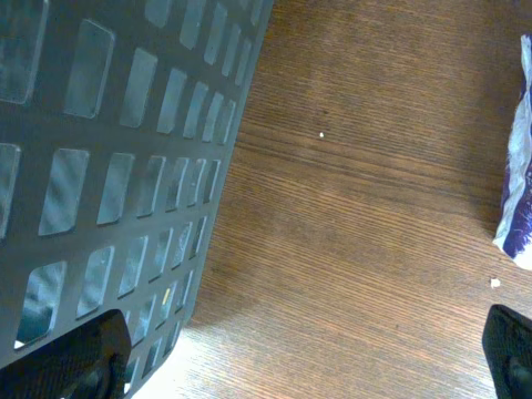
I want to point straight at the grey basket near (x=102, y=83). In my camera view, up or down? Tell me briefly.
Should be up.
By how much should the gripper move forward to bring its tips level with the grey basket near (x=102, y=83)? Answer in inches. Tell me briefly.
1.8 inches in the pointing direction.
left or right for the grey basket near (x=102, y=83)
Tell me briefly.
Left, that's it.
